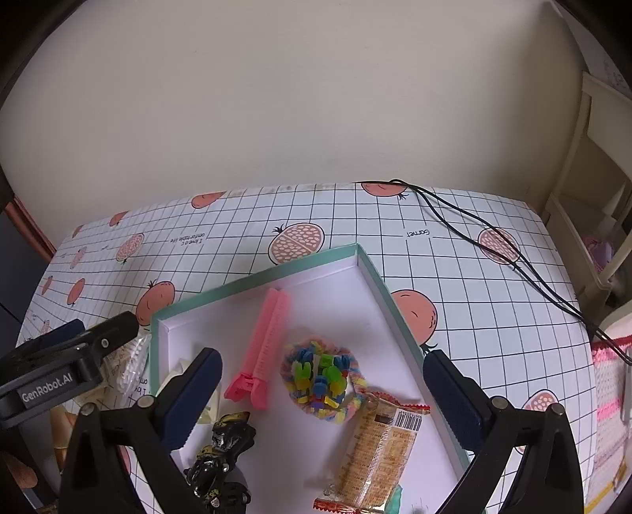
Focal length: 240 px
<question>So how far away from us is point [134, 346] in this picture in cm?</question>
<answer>around 18.6 centimeters</answer>
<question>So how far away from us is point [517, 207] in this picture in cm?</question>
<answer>around 28.2 centimeters</answer>
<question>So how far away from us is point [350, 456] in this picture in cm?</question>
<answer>around 13.3 centimeters</answer>
